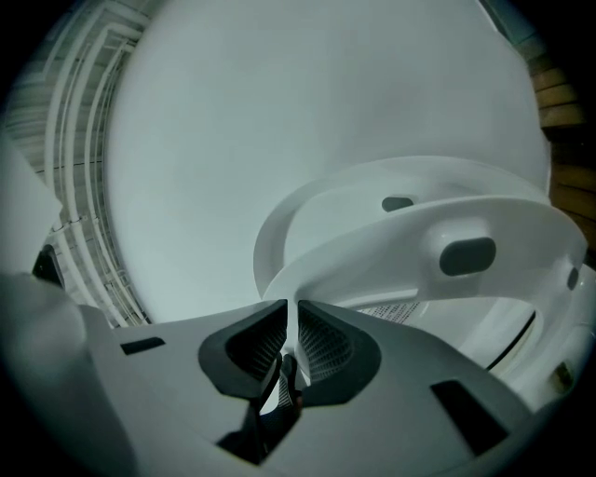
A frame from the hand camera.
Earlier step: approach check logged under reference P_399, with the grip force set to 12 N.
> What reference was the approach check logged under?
The approach check was logged under reference P_399.
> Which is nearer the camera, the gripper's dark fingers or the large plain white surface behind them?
The gripper's dark fingers
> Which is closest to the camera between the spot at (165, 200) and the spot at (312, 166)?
spot at (312, 166)
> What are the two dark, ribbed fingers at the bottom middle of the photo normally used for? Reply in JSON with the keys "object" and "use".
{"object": "gripper fingers", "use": "grasping and holding things"}
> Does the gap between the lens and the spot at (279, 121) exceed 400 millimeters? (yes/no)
No
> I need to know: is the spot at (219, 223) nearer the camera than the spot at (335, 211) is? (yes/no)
No
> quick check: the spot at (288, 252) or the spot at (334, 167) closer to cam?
spot at (334, 167)
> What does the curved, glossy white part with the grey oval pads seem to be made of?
Smooth white plastic
